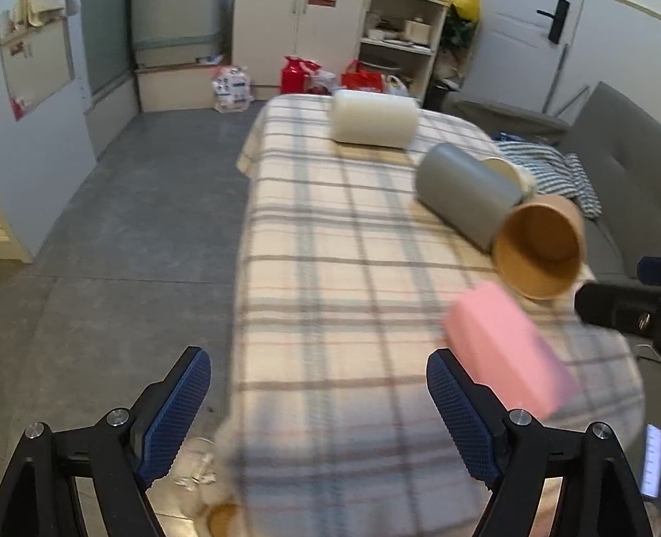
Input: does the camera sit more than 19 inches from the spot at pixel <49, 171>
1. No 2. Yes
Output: 2
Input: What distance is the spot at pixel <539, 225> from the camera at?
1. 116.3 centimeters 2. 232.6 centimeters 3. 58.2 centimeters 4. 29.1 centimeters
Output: 4
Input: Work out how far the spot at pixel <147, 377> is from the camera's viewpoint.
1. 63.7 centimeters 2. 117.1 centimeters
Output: 1
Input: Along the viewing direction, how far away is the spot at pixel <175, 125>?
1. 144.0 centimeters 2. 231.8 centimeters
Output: 1
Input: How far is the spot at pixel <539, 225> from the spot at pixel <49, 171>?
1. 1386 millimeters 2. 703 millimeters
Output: 1
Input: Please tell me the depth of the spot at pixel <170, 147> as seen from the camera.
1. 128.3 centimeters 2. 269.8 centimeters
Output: 1
